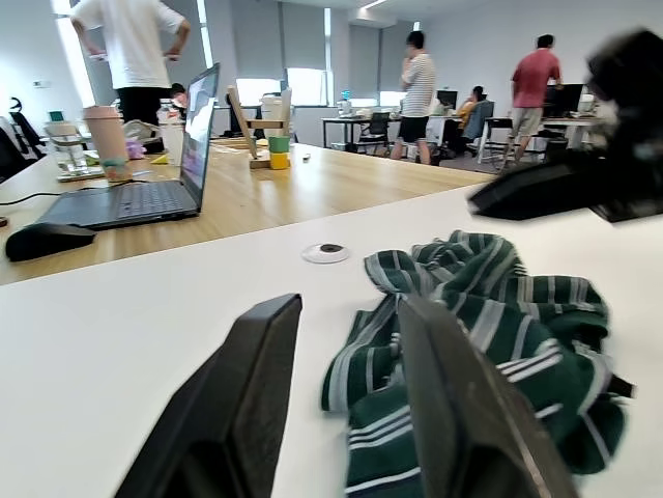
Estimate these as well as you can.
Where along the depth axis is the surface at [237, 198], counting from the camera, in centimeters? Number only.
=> 61.8
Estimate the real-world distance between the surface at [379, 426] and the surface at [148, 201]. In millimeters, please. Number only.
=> 565
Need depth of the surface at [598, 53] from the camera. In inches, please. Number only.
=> 6.6
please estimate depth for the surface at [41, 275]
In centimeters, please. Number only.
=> 34.0
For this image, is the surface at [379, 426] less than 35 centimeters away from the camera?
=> Yes
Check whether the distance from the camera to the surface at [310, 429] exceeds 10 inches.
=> No
